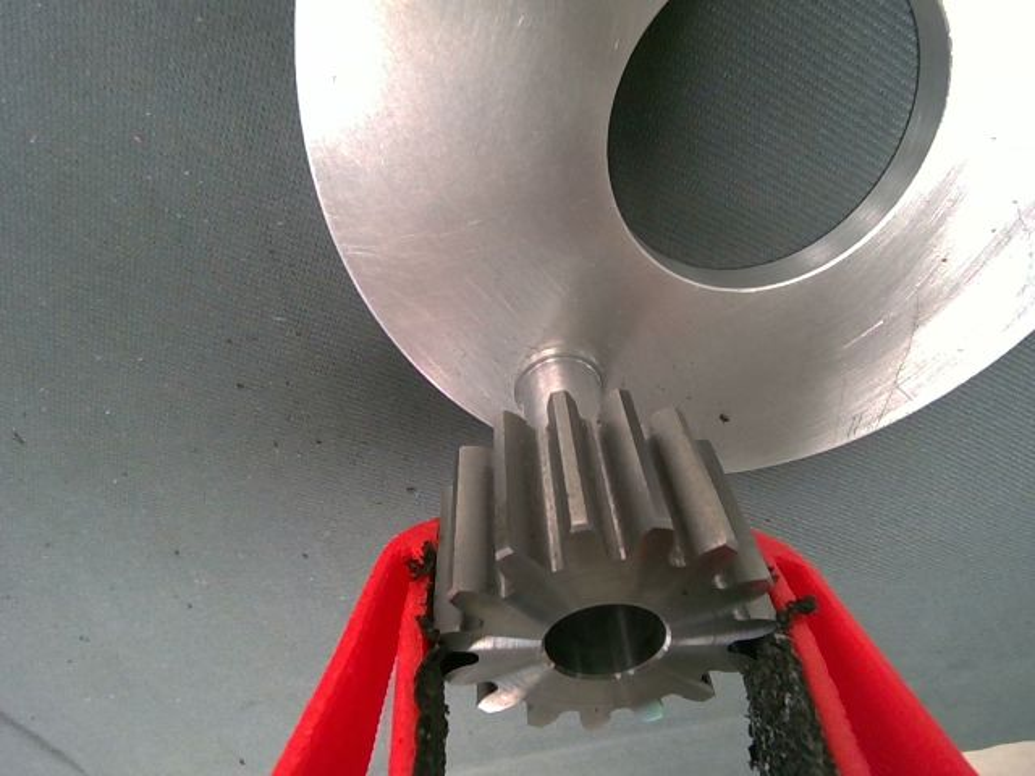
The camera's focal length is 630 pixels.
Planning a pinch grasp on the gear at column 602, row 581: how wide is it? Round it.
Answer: 4 cm.
